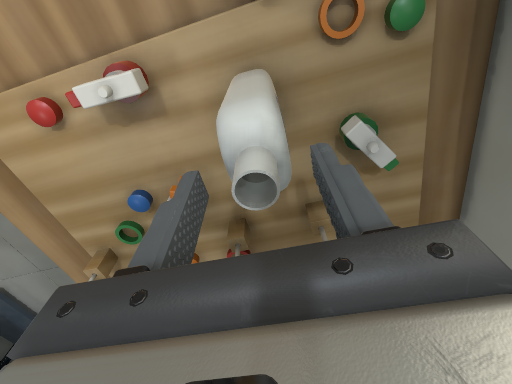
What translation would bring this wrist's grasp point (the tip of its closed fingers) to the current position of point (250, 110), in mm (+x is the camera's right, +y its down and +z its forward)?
(-4, -36, -2)

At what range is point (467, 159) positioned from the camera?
1.059ft

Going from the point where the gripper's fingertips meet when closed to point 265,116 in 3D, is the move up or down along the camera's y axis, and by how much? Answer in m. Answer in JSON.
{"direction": "up", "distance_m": 0.032}

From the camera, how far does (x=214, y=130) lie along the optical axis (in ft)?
0.959

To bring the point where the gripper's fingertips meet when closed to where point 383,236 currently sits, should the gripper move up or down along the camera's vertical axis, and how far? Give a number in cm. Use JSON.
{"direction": "down", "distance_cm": 2.3}

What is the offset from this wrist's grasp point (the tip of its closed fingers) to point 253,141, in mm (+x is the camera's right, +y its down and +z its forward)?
(-2, -18, -1)

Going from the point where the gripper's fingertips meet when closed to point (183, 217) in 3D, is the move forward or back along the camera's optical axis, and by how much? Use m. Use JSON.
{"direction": "back", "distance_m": 0.035}

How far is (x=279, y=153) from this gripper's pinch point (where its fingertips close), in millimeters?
19

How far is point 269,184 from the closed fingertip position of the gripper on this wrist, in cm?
1.2

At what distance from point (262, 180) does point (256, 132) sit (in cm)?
6.6

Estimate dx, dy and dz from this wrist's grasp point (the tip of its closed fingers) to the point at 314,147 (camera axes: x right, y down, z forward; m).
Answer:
(0.031, -0.012, -0.014)

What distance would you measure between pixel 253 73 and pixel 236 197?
143 millimetres

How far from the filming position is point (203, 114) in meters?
0.282

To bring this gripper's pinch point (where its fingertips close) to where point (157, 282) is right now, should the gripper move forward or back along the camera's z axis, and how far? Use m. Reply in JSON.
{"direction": "back", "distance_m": 0.085}

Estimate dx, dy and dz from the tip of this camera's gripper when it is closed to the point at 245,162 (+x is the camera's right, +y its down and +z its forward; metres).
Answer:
(-0.006, -0.004, -0.016)

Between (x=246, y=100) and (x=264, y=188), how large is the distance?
0.055 meters

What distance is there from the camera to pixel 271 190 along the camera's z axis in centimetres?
14.7

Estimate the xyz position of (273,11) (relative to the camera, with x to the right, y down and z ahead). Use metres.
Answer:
(0.016, -0.163, 0.230)

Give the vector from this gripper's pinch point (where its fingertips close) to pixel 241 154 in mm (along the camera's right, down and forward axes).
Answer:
(-9, -10, -3)

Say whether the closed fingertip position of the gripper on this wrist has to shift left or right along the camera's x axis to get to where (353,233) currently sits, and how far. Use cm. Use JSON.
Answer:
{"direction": "right", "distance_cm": 3.1}
